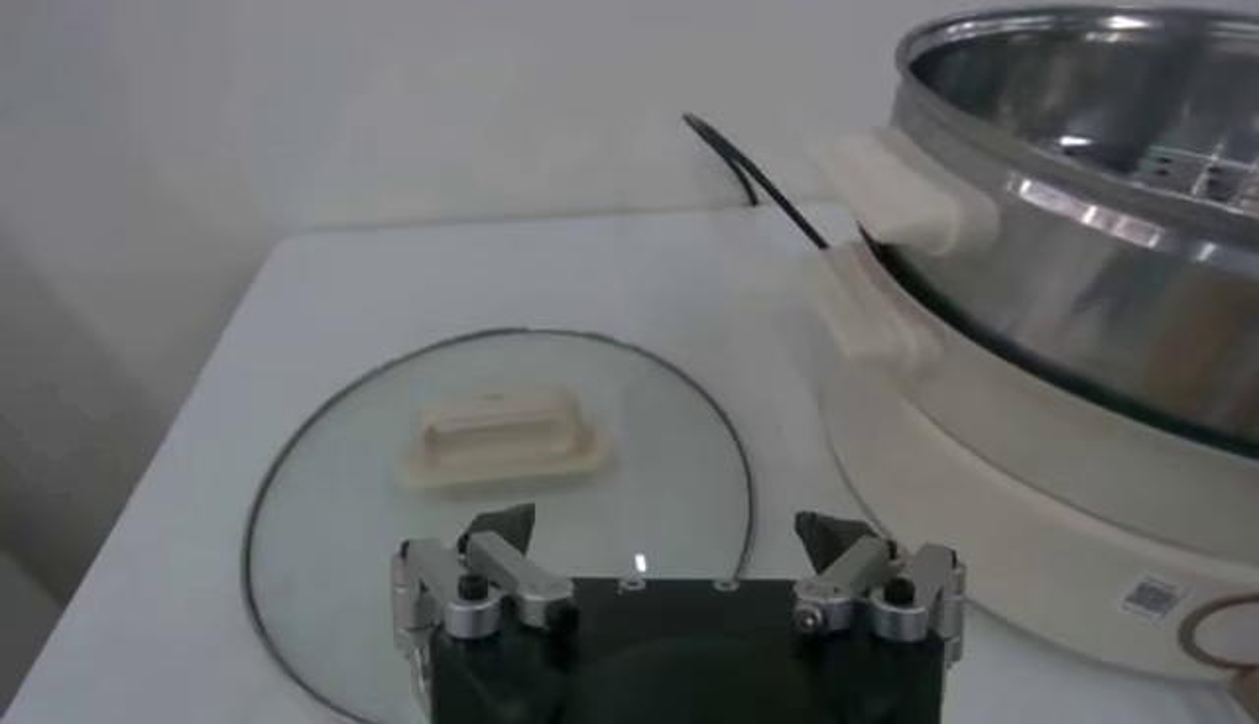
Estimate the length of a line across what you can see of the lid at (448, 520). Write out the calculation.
True size ≈ 27.8 cm
Endpoints: (251, 609), (712, 401)
Size in pixels = sqrt((712 - 251)^2 + (609 - 401)^2) = 506 px
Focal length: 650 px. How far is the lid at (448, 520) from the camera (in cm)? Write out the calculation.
Depth = focal length * true size / size in pixels = 650 * 27.8 / 506 = 35.7 cm
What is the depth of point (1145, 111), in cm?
36.0
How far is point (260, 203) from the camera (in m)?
0.556
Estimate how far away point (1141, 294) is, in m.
0.198
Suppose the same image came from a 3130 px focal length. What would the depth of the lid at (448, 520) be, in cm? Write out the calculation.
Depth = focal length * true size / size in pixels = 3130 * 27.8 / 506 = 172.0 cm
